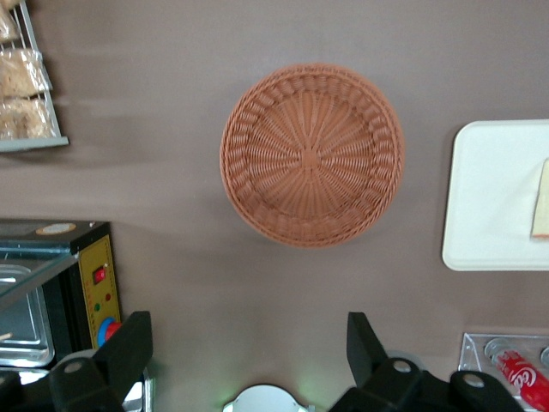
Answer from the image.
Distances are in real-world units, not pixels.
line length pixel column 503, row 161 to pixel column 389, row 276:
27.9 cm
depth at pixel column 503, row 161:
55.9 cm
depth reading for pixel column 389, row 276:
63.0 cm
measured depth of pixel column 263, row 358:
69.7 cm
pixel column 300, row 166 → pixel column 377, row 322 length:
34.6 cm
